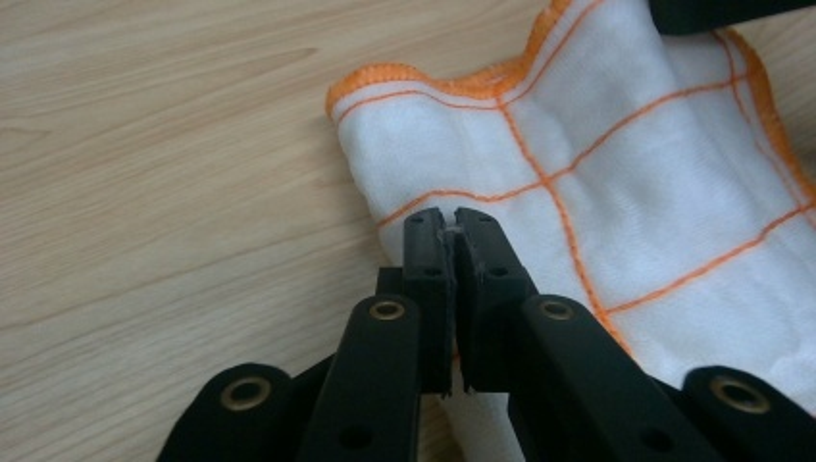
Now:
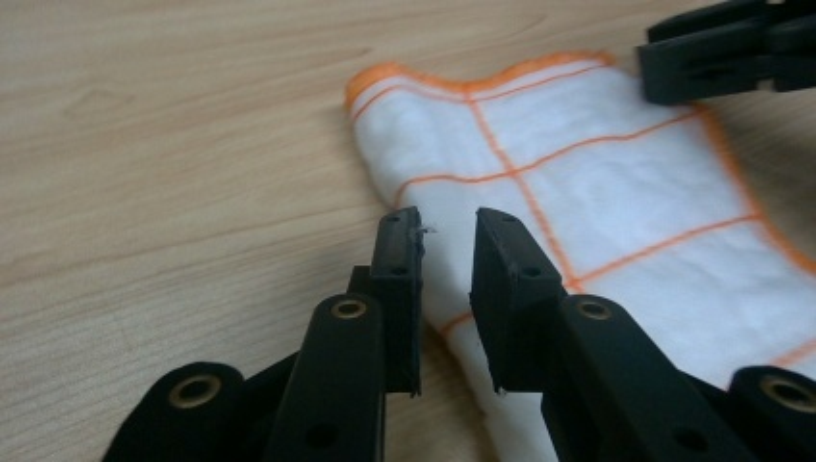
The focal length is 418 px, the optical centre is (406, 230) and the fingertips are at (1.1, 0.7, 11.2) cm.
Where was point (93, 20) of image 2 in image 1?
[2, 45]
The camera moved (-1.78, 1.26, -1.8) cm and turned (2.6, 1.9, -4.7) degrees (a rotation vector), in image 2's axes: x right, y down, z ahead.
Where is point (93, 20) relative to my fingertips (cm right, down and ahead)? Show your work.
Same point in image 1: (2, 45)
Lens distortion: small
Without the rotation = (2, 45) rotated by (-2.6, -1.9, 4.7) degrees = (-1, 29)
Parallax in x = -1 - 93 = -94 px
Pixels from centre = -1 - 406 = -407 px
Depth = (focal length * move right - pixels from centre * move ahead) / parallax = (418 * (-1.78) - (-407) * (-1.8)) / (-94) = (-744.04 - 732.6) / (-94) = -1476.64 / (-94) = 15.7 cm
Right of the camera ~ -11.9 cm
Down from the camera ~ -8.0 cm
Offset = (right, down, depth) - fingertips = (-11.9, -8.0, 15.7) - (1.1, 0.7, 11.2) = (-13.0, -8.7, 4.5) cm
Between the fingers? no
